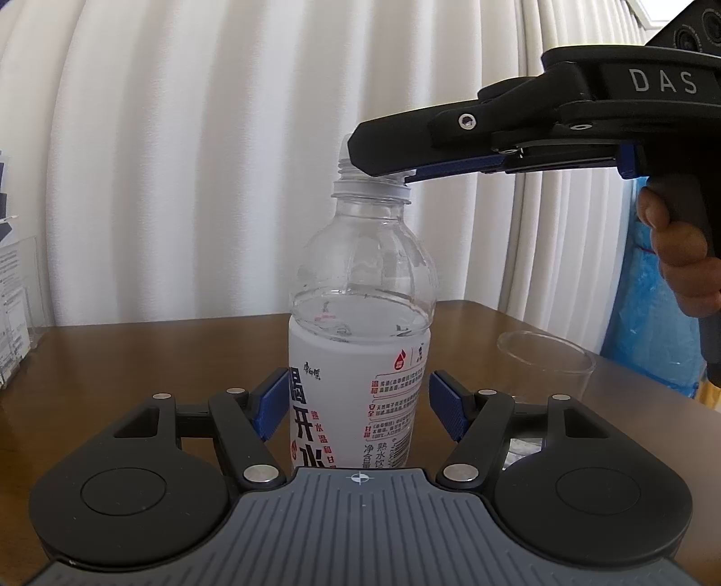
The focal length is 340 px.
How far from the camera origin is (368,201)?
11.6 centimetres

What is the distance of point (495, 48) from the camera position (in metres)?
0.552

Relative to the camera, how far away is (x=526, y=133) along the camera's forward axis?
0.240 feet

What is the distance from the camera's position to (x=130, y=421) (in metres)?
0.071

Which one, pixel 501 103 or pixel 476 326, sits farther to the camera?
pixel 476 326

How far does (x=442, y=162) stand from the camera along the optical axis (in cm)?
9.0

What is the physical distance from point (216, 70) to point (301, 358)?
456 millimetres

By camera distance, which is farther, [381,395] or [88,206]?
[88,206]

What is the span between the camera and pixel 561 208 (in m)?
0.702

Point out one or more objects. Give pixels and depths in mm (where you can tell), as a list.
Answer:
- empty clear plastic cup (545,365)
- clear water bottle (360,289)
- blue plastic bag (653,315)
- brown table (135,352): 308 mm

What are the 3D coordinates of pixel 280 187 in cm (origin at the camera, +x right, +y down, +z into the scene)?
(-11.9, -16.0, 46.9)

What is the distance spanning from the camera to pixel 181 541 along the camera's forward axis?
38mm

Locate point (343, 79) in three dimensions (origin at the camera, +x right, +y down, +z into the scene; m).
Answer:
(-0.027, -0.343, 0.454)

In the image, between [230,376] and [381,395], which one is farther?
[230,376]

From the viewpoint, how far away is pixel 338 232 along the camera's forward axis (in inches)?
4.72

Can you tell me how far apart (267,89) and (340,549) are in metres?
0.510

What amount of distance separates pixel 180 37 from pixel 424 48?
16.13 inches

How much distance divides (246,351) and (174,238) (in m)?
0.195
